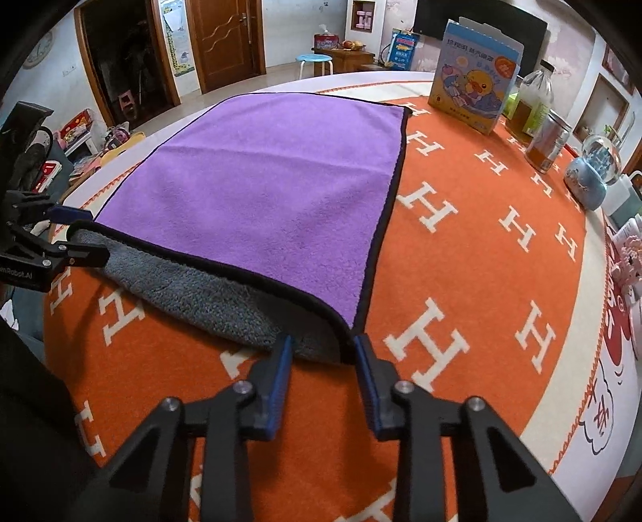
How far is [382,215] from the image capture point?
179 mm

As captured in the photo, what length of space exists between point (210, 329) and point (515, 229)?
10.93 inches

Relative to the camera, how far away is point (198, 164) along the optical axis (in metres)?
0.206

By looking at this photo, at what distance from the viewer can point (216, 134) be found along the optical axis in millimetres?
235

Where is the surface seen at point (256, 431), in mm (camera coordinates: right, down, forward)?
(-20, 48, 64)

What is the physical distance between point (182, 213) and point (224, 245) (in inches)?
2.24

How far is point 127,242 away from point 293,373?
0.545 ft

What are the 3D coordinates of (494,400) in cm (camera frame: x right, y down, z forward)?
(11.4, 8.2, 11.7)

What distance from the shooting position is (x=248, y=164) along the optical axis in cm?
20.3

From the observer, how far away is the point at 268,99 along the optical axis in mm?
285

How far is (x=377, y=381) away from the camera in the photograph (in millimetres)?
83

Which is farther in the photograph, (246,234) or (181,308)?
(246,234)

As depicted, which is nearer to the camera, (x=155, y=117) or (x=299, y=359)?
(x=299, y=359)

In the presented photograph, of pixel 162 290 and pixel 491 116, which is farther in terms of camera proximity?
pixel 491 116

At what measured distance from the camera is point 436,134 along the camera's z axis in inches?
10.30

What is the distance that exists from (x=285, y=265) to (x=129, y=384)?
13.8cm

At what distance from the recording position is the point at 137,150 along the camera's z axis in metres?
0.246
